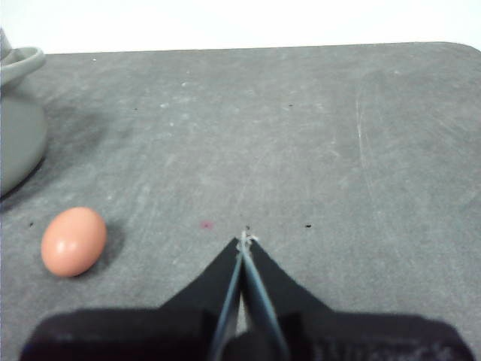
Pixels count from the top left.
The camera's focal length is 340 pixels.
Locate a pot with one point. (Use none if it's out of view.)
x=16, y=128

